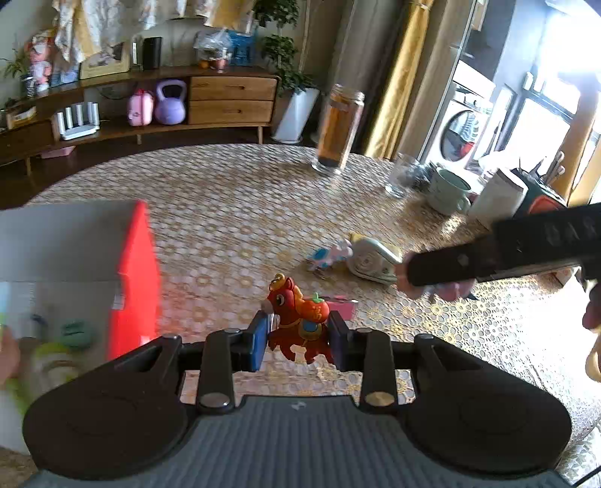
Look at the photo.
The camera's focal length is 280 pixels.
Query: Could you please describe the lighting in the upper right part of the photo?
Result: Strong daylight from the window makes that area very bright and washed out.
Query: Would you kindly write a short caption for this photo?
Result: A black gripper holds a small colorful toy above a patterned table in a bright living space.
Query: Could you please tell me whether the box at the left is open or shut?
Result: Open
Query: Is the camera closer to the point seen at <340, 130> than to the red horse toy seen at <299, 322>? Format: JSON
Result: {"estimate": false}
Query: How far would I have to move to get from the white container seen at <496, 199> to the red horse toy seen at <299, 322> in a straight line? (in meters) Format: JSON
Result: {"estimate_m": 0.579}
